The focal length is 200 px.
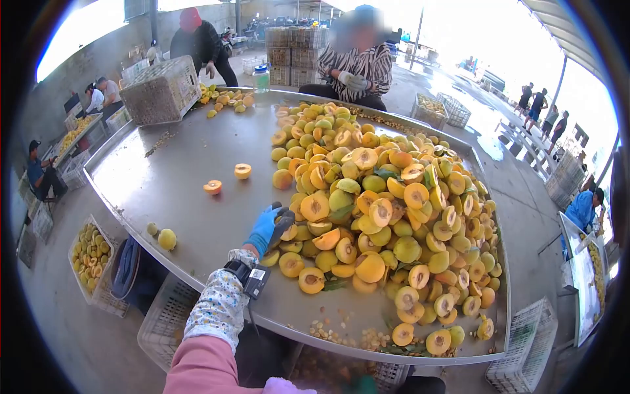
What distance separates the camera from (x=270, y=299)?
0.448 meters

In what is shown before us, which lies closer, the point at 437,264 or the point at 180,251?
the point at 437,264

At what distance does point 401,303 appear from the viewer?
0.399 metres

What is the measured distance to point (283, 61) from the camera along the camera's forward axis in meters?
2.057

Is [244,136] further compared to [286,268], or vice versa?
[244,136]

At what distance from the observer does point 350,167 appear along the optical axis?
0.525m

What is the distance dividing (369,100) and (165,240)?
4.268ft

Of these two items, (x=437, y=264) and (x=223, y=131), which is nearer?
(x=437, y=264)

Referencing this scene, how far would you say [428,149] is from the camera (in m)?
0.681

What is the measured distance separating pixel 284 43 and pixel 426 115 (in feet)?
5.823

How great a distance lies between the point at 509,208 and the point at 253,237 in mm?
2076

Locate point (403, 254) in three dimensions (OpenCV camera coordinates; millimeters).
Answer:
(207, 140, 458)

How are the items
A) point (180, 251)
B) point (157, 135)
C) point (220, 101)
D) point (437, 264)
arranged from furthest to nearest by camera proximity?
point (220, 101) > point (157, 135) > point (180, 251) > point (437, 264)

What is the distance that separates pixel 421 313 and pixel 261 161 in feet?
2.406

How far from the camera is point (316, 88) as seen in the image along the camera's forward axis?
1.153 metres

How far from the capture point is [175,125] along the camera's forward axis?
2.968ft

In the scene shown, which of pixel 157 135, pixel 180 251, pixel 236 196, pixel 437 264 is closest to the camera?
pixel 437 264

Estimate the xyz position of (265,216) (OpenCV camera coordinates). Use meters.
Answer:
(-0.135, 0.046, 0.487)

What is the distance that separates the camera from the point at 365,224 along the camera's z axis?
0.462 metres

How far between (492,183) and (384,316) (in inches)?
76.46

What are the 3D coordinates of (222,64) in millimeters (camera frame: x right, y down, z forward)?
(-1090, -1499, 1716)

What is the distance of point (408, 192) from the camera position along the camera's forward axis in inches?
17.01

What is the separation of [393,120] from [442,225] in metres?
0.762
